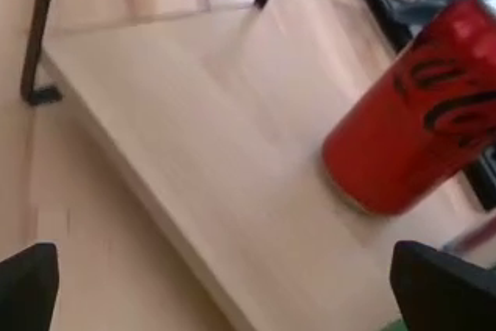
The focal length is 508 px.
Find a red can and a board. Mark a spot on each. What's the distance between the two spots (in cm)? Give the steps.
Red can: pixel (437, 100), depth ≈ 24.6 cm
Board: pixel (233, 156), depth ≈ 28.2 cm
Difference in the image plane ≈ 10.0 cm
Depth difference = 28.2 - 24.6 = 3.6 cm
Distance = sqrt(difference in the image plane^2 + depth difference^2) = sqrt(10.0^2 + 3.6^2) = 10.6 cm
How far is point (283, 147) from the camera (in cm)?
30.7
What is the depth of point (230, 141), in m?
0.290
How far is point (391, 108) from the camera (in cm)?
26.4
